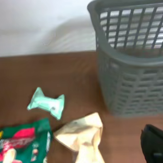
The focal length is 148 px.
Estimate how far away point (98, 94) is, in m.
0.544
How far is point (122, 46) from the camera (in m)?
0.544
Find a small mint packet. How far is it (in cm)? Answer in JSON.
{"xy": [45, 103], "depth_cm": 48.3}
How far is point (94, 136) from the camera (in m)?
0.409
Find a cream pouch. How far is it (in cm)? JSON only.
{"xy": [83, 135], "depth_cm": 39.6}
